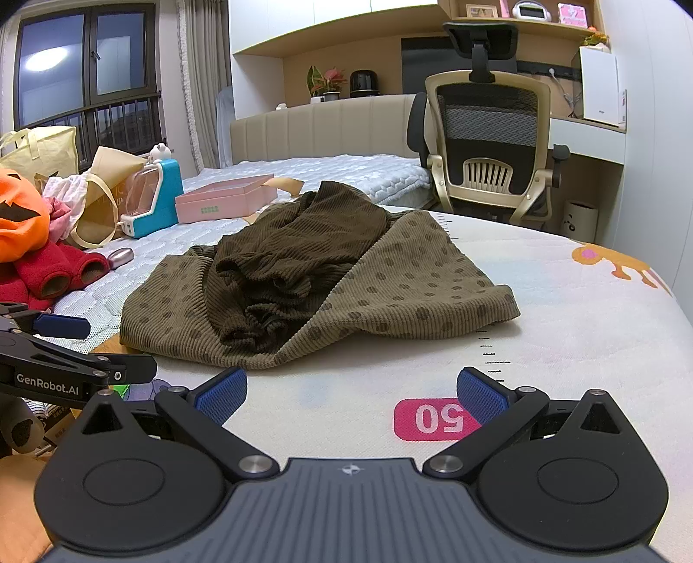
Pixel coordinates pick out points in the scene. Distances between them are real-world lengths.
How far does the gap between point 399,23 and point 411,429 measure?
2.07 metres

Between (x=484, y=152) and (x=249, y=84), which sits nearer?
(x=484, y=152)

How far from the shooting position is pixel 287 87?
2.16 metres

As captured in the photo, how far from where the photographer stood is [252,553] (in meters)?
0.03

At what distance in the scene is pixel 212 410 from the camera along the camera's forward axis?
93 millimetres

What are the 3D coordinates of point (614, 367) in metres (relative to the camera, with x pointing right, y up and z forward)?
(0.214, -0.061, 0.192)

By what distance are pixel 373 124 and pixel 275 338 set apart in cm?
155.5

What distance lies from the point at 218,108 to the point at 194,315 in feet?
9.35

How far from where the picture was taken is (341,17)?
1308 mm

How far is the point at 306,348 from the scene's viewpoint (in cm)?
23.2

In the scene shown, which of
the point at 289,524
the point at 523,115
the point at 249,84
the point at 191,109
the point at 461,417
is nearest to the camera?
the point at 289,524

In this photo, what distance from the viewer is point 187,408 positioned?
73mm

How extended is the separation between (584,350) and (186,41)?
3297 millimetres

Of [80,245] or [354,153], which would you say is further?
[354,153]

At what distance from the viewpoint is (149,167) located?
636 mm

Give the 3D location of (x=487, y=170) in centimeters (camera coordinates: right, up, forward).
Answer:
(50.7, 45.7, 106.6)

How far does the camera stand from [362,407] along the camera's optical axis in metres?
0.20

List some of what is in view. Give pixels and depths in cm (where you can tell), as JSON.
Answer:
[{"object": "white cartoon play mat", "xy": [563, 347], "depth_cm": 22.4}, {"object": "orange pumpkin plush", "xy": [22, 217]}]
